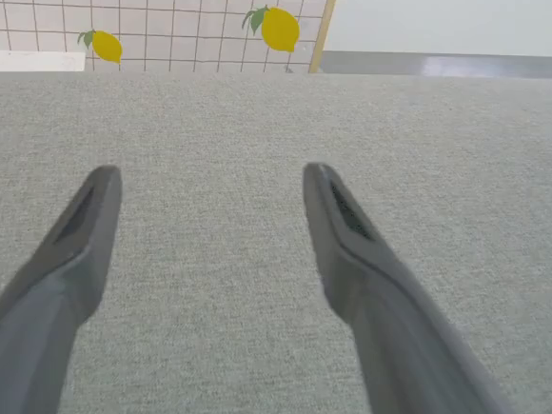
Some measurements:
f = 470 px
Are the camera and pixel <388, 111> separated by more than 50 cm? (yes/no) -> no
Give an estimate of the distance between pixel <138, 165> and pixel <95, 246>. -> Around 18 cm.
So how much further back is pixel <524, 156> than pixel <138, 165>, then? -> Approximately 9 cm.
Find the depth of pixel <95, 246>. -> Pixel <95, 246> sits about 8 cm away.
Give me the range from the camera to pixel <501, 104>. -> I'd say 43 cm.
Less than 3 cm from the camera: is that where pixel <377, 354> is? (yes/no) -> no
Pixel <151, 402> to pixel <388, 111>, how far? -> Best guess: 28 cm.
